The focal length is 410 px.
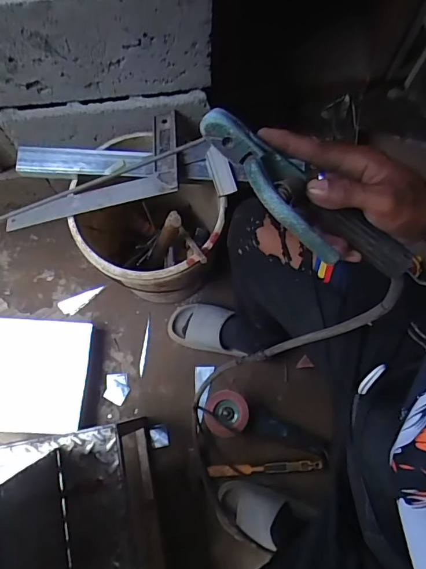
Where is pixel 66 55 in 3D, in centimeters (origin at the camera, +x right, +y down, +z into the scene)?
(-24.0, -37.7, 68.1)

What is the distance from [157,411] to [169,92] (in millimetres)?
724

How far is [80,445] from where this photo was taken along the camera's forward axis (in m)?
0.71

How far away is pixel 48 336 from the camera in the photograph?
3.357 feet

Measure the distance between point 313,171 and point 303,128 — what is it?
3.216ft

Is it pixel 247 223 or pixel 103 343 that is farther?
pixel 103 343

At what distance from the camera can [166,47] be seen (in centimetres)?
70.5

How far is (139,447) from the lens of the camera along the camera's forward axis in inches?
39.50

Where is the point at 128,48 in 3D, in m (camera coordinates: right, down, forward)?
(-0.142, -0.395, 0.694)

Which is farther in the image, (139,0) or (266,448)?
(266,448)

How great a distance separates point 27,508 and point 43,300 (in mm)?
561

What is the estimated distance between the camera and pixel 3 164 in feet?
3.11

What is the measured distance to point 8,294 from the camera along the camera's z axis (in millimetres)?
1103

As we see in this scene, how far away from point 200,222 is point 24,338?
1.732 ft

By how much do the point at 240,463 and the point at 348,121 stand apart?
105.2 cm

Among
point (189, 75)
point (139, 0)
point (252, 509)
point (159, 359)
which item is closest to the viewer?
point (139, 0)

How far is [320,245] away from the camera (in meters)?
0.33

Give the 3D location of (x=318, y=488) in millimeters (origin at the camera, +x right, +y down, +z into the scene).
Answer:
(238, 462, 937)

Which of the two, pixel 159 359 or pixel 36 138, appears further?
pixel 159 359

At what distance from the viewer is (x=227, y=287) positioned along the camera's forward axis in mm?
1088

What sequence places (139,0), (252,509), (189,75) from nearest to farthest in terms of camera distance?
(139,0) < (189,75) < (252,509)

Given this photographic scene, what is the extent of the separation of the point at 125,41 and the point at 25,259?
0.68m

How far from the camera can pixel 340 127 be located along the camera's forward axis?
1.31 metres
